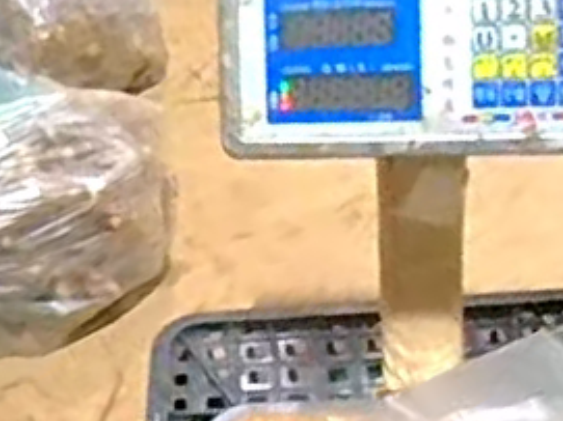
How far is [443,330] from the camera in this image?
85.4 centimetres

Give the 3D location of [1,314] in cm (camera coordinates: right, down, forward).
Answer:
(-25.6, 9.5, 106.3)

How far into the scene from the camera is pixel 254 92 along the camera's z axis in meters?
0.679

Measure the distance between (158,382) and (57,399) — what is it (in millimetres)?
185

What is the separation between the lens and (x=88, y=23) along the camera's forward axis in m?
1.284

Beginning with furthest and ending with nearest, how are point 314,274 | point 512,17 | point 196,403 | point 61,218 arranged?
point 314,274 > point 61,218 > point 196,403 > point 512,17

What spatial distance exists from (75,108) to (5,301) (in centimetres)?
18.7

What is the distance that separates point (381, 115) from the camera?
26.52 inches

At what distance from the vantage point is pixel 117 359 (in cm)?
109.1

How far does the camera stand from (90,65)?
1.291 m

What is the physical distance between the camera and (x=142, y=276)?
1.092 m

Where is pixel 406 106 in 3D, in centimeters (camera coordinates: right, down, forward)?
(7.1, -5.9, 67.1)

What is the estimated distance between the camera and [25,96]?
1072mm

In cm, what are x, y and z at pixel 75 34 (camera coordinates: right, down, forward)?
(-22.7, -19.5, 127.7)

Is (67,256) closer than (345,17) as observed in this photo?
No

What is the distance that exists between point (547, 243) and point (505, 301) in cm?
22.8

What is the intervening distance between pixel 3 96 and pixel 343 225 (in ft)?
1.152

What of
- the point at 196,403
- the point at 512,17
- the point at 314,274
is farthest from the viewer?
the point at 314,274

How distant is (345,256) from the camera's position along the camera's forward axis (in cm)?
113.4

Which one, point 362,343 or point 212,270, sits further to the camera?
point 212,270

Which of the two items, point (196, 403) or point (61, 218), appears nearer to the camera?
point (196, 403)

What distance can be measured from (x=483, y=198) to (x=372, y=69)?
1.782ft

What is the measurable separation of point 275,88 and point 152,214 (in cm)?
45.0
